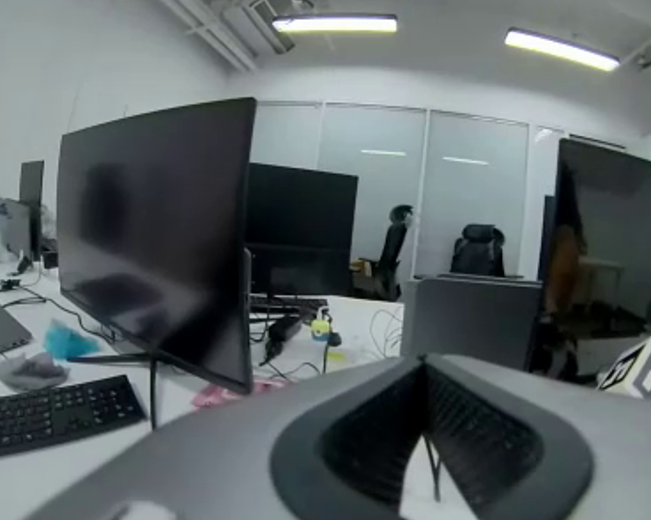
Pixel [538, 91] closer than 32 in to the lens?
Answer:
no
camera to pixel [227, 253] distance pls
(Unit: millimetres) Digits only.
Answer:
329
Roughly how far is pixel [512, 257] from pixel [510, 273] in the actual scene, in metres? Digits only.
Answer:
0.178
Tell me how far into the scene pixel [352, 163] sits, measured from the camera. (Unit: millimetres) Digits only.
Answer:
2719
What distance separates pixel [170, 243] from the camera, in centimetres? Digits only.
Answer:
36.6
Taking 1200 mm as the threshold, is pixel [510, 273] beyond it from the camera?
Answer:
yes
